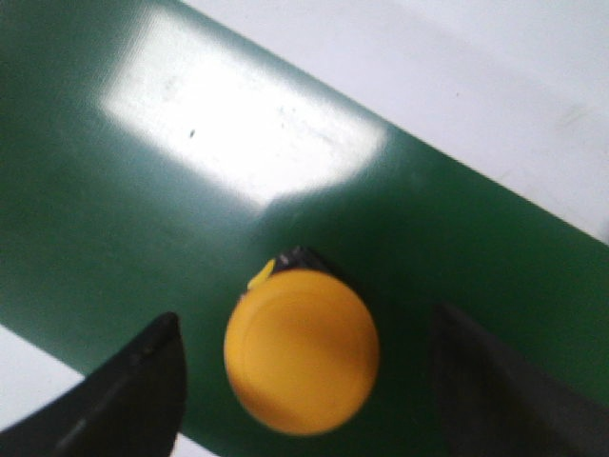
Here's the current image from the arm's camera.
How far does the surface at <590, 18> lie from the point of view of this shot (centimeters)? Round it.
Roughly 25 cm from the viewpoint.
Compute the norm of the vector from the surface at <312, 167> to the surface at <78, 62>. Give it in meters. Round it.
Roughly 0.10 m.
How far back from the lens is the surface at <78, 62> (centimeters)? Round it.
Roughly 19 cm.
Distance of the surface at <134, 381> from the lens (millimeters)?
It's about 84 mm away.
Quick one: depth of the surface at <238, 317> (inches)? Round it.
Roughly 5 in from the viewpoint.
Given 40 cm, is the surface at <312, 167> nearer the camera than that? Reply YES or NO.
YES
